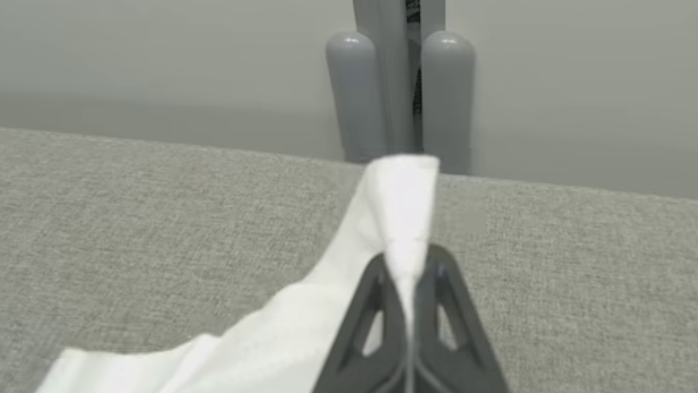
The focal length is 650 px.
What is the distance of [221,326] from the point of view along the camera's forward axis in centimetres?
18.2

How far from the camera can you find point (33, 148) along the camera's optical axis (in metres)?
0.261

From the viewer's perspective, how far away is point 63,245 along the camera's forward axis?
0.212 meters

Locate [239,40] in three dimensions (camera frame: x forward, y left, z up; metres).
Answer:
(0.519, 0.086, 0.122)

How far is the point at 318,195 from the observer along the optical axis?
0.744 feet

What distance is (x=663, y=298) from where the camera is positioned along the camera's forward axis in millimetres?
178

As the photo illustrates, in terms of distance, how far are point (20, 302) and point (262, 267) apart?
0.071 metres

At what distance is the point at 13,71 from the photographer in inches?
24.17

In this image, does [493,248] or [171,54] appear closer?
[493,248]

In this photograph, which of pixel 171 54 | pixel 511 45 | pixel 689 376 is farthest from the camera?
pixel 171 54

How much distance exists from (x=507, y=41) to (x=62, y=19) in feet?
1.182

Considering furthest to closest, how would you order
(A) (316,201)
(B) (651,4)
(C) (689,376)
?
1. (B) (651,4)
2. (A) (316,201)
3. (C) (689,376)

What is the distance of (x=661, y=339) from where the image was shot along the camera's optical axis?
16.7cm

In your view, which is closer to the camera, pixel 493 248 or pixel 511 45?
pixel 493 248

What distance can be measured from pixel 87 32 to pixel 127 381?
0.455 meters

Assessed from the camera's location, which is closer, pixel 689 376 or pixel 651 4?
pixel 689 376

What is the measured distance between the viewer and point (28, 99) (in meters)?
0.637

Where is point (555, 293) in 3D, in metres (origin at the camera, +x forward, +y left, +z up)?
(0.183, -0.060, -0.028)

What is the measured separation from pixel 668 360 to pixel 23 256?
0.194 m

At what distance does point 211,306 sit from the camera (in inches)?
7.41

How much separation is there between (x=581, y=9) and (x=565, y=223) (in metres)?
0.274

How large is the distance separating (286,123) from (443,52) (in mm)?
166

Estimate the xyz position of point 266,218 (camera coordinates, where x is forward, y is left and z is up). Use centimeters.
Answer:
(21.7, 2.7, -0.7)
